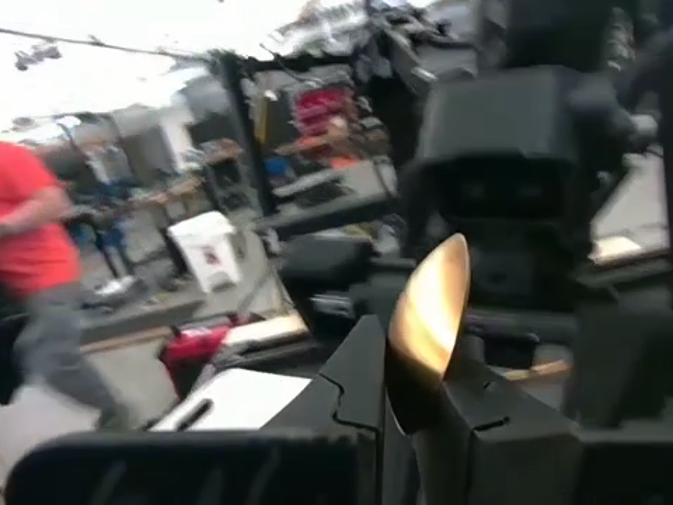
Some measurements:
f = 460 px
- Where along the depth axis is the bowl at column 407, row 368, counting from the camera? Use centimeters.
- 8.1 centimeters
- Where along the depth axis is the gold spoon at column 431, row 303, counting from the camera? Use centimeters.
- 8.2 centimeters
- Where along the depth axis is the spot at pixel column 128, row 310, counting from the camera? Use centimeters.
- 402.3 centimeters
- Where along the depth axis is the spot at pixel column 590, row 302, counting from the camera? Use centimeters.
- 14.6 centimeters
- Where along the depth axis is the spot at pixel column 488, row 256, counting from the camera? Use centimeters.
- 16.8 centimeters
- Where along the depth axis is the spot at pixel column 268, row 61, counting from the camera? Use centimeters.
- 108.6 centimeters
